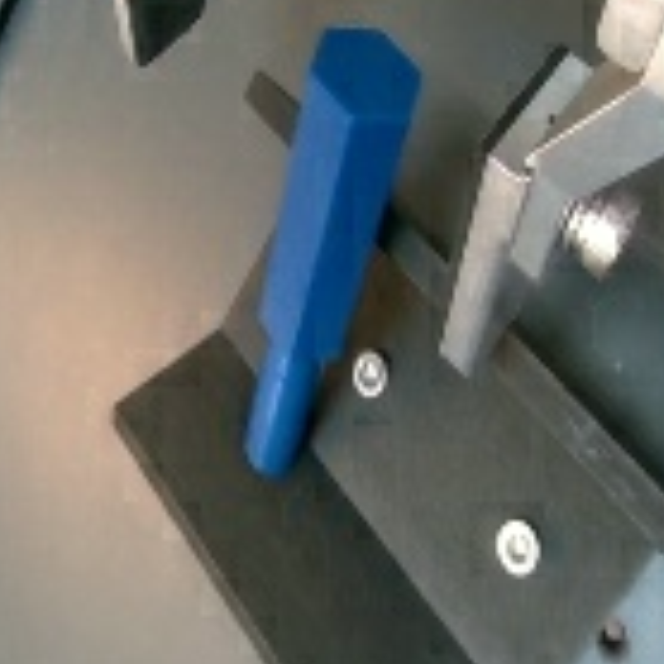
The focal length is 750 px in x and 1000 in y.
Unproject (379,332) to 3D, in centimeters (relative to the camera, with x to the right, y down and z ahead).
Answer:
(1.3, 0.0, 21.1)

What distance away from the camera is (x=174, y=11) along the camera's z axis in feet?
0.523

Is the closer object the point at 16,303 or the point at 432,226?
the point at 432,226

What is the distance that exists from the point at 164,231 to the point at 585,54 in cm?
13.7

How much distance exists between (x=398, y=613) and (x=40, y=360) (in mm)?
156

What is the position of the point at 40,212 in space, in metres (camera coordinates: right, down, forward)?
(-0.113, -0.035, 0.278)

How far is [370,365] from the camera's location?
0.676 feet

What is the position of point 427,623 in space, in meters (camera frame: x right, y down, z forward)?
(0.024, 0.057, 0.197)

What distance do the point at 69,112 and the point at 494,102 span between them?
0.160 meters

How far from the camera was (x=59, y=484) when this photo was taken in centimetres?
26.5

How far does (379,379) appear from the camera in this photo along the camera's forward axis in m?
0.203

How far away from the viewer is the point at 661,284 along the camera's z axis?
18.9 centimetres

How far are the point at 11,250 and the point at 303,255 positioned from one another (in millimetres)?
177

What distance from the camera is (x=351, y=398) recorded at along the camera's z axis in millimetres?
213

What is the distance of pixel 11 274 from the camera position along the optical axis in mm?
283

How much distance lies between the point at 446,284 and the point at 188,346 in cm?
11.2

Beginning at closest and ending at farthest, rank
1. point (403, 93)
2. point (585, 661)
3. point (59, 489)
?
point (403, 93)
point (585, 661)
point (59, 489)

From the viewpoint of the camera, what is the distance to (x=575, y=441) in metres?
0.148

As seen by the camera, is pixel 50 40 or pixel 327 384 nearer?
pixel 327 384

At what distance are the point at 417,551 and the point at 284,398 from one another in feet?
0.159

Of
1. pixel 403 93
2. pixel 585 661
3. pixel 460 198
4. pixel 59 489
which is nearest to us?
pixel 403 93

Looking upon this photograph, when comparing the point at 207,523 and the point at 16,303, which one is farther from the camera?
the point at 16,303

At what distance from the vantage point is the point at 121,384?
257 mm
